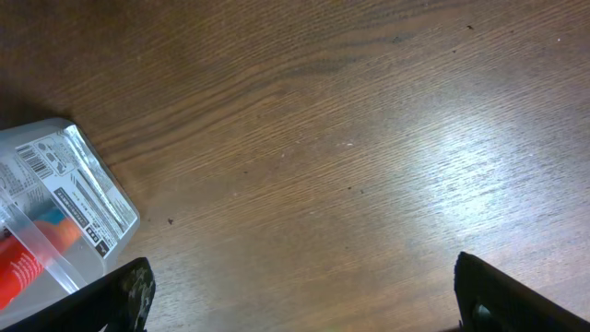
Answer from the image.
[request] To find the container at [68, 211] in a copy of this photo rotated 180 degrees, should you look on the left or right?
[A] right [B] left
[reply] A
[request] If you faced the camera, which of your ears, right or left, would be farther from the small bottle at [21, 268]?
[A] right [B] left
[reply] B
